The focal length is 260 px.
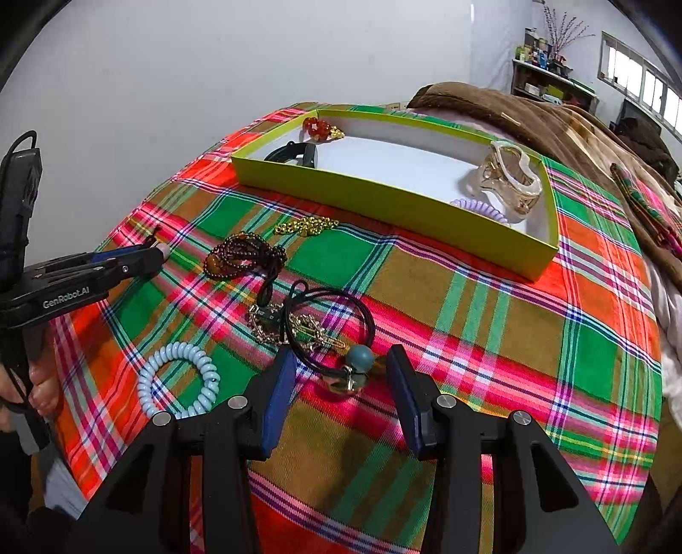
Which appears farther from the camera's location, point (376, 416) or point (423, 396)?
point (376, 416)

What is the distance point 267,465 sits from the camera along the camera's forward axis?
0.311 ft

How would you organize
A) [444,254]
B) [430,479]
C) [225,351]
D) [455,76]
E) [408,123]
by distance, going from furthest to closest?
[455,76] → [408,123] → [444,254] → [225,351] → [430,479]

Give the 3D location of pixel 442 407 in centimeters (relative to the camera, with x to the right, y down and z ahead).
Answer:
(3.3, 3.9, 7.3)

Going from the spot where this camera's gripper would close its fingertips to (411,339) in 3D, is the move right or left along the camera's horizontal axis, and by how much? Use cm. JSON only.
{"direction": "right", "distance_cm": 3.6}

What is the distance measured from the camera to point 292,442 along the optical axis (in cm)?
10.2

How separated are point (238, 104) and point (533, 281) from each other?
945 mm

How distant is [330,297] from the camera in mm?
148

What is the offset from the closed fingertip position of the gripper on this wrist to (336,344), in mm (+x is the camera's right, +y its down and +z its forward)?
(-3, -7, 0)

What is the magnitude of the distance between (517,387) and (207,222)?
25.5 centimetres

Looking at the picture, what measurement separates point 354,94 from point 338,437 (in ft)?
3.88

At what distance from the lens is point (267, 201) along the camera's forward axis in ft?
0.69

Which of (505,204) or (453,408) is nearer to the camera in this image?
(453,408)

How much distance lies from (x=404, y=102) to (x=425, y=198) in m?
1.27

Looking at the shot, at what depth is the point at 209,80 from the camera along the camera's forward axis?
560 mm

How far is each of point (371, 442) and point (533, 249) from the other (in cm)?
13.8

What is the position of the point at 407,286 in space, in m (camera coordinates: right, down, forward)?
(0.039, 0.000, 0.148)

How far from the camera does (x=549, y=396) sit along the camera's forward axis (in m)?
0.10

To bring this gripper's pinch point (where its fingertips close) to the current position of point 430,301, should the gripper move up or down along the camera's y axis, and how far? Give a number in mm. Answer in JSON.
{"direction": "up", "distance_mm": 28}

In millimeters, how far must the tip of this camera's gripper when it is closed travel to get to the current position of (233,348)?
60

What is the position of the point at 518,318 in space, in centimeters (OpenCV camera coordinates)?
(10.6, 1.9, 12.8)

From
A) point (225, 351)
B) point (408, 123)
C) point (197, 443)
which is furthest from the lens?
point (408, 123)

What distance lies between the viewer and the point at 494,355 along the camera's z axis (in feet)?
0.39

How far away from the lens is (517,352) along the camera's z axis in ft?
0.38

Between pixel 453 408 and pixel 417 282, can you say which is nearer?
pixel 453 408

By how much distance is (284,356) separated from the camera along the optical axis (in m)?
0.10

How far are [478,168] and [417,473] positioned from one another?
268 millimetres
